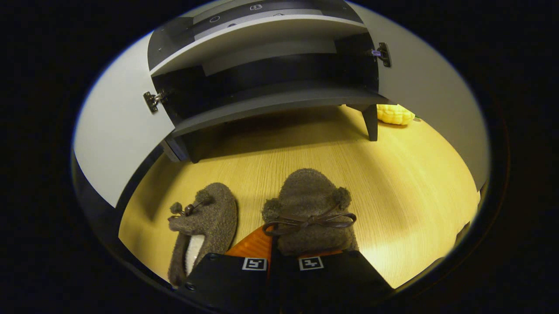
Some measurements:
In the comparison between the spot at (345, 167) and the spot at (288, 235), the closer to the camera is the spot at (288, 235).
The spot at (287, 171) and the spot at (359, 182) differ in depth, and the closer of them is the spot at (359, 182).
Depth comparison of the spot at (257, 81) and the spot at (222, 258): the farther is the spot at (257, 81).
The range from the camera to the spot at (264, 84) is 43.3 centimetres.
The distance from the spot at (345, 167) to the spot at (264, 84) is 41.5 centimetres.
